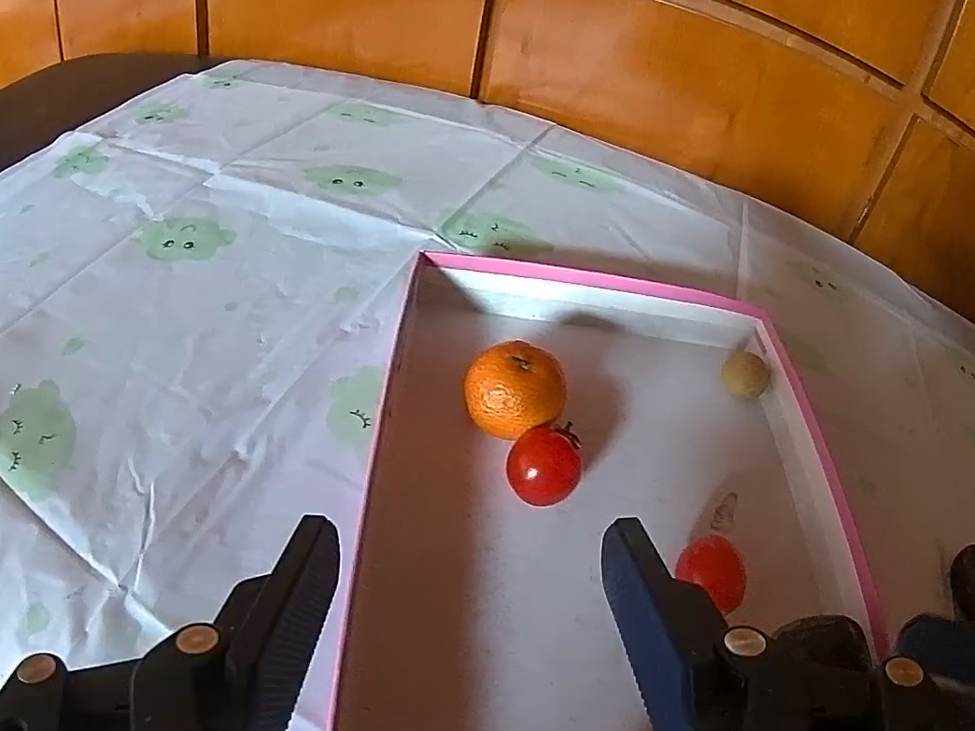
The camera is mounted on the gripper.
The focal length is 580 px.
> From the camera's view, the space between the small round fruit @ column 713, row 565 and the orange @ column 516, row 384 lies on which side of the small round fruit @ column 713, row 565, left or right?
left
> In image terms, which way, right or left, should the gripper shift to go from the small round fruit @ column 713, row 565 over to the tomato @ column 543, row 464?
left
